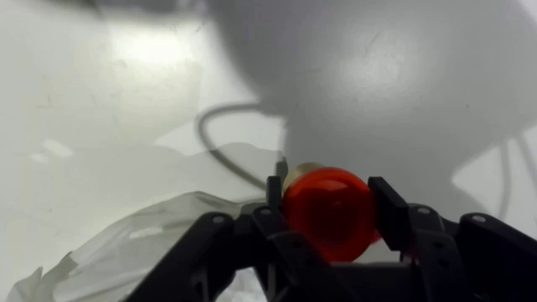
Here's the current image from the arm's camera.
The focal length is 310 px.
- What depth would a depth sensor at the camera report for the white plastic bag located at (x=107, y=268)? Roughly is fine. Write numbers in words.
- Twenty-one centimetres.
